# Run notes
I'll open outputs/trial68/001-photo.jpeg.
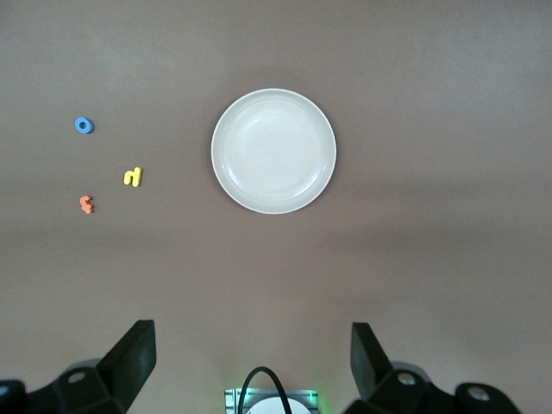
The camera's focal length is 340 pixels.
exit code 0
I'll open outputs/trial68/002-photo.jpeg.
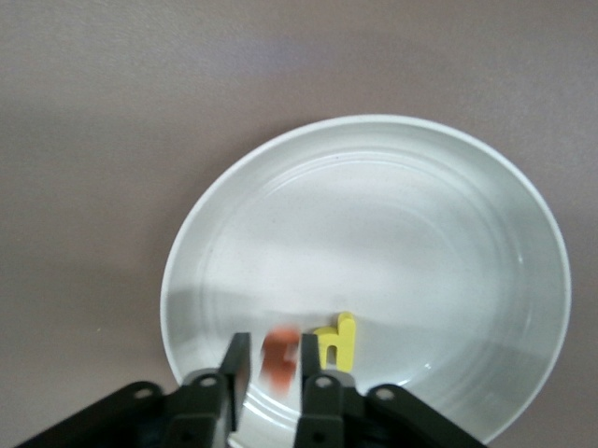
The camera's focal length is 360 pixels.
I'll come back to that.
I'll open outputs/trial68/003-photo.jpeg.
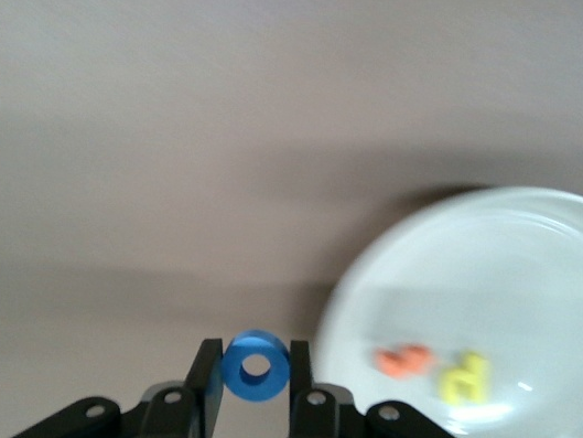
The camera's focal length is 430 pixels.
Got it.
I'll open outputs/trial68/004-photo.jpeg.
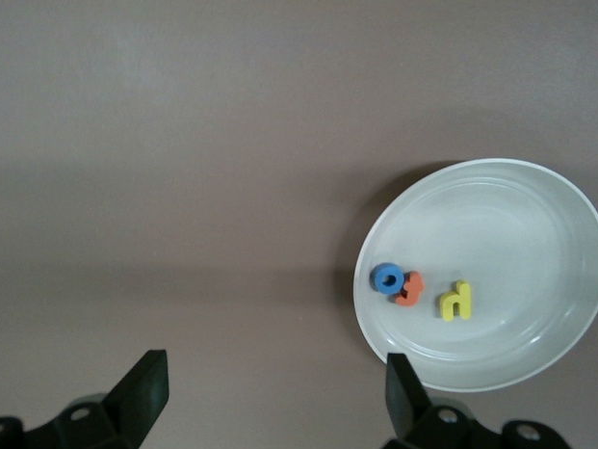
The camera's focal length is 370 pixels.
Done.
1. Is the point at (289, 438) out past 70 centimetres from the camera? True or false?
false
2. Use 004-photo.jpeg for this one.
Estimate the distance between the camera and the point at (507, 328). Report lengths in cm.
31.9 centimetres
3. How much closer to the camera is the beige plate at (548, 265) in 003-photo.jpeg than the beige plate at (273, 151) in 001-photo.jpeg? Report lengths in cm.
30.8 centimetres
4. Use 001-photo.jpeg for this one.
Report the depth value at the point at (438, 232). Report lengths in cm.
58.9 centimetres
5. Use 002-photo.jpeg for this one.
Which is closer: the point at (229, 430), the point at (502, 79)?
the point at (229, 430)
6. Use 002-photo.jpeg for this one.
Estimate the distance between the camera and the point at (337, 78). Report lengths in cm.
17.0 centimetres
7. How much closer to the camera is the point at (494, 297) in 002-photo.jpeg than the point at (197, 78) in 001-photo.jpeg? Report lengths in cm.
33.0 centimetres
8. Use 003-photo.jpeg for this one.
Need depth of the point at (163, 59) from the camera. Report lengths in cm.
21.4 centimetres
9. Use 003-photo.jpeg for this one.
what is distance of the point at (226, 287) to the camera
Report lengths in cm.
24.9 centimetres
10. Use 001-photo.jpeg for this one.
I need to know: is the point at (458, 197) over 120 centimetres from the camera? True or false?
false
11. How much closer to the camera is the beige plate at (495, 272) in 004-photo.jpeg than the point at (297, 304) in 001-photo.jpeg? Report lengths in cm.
32.8 centimetres
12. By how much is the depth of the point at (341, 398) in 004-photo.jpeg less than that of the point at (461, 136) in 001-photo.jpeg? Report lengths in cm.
19.2 centimetres
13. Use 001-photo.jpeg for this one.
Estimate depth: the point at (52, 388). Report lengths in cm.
10.2 centimetres
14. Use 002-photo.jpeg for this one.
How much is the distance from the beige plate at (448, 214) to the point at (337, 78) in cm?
8.6 centimetres
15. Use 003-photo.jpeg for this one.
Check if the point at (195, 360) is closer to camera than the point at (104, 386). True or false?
true
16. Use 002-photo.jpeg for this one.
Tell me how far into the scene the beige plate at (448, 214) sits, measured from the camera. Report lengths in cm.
18.0 centimetres
